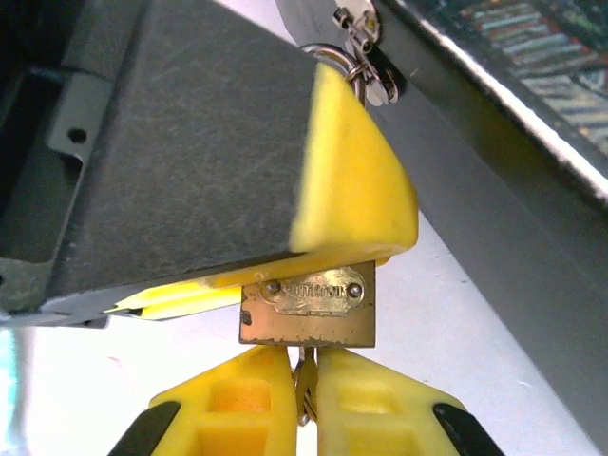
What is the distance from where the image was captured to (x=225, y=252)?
0.054 meters

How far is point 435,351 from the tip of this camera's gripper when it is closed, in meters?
0.067

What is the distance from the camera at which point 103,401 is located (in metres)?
0.185

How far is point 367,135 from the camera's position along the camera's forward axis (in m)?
0.071

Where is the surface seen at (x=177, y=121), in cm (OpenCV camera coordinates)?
(-2.0, -1.7, 5.9)

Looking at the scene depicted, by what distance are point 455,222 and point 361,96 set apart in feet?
0.175

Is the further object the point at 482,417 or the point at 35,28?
the point at 482,417

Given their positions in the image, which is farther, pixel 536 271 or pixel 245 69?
pixel 536 271

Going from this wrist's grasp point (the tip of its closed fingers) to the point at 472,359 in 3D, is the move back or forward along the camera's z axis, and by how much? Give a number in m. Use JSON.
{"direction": "forward", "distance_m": 0.039}

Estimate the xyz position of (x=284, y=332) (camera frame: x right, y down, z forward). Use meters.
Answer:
(-0.003, 0.022, 0.076)

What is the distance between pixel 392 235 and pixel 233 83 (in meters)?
0.041

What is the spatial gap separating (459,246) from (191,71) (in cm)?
10.6

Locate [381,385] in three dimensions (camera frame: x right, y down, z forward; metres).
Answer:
(0.016, 0.031, 0.072)

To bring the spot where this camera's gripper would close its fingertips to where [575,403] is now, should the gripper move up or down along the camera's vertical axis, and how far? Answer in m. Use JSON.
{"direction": "down", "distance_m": 0.018}

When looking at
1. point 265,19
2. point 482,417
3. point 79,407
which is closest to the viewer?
point 482,417

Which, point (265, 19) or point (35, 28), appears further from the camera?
point (265, 19)

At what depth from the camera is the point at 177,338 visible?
182 mm

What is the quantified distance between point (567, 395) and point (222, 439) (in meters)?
0.106

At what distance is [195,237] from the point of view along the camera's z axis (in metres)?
0.054

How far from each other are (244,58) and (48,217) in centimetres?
4.3

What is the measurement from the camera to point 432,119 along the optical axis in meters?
0.088

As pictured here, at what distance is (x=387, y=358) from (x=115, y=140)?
0.408 ft

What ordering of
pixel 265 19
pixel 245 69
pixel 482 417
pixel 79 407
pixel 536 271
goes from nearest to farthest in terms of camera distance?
pixel 245 69, pixel 536 271, pixel 482 417, pixel 79 407, pixel 265 19

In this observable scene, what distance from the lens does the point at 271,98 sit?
63mm

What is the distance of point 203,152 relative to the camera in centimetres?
5.8

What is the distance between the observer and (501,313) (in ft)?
0.417

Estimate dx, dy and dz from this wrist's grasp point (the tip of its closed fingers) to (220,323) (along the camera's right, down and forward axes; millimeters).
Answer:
(-39, 12, 82)
